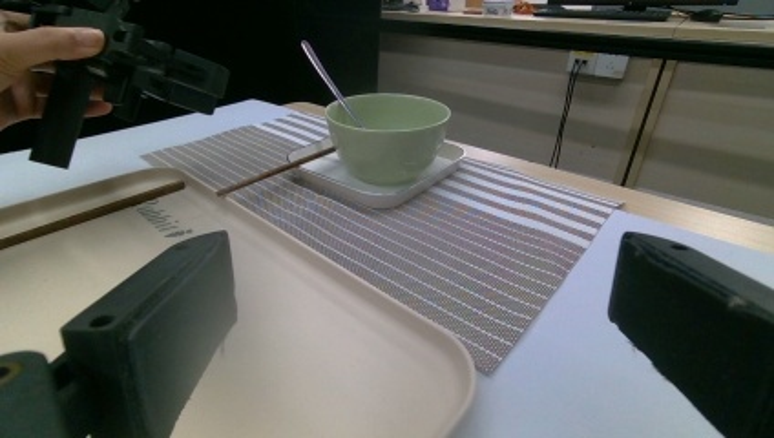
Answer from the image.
Between the green bowl and the beige tray at [336, 367], the object deeper in the scene is the green bowl.
Edge to edge, the green bowl spans 9.9 centimetres.
distance from the green bowl at [387, 150] to the beige tray at [336, 367] is roughly 19.7 centimetres
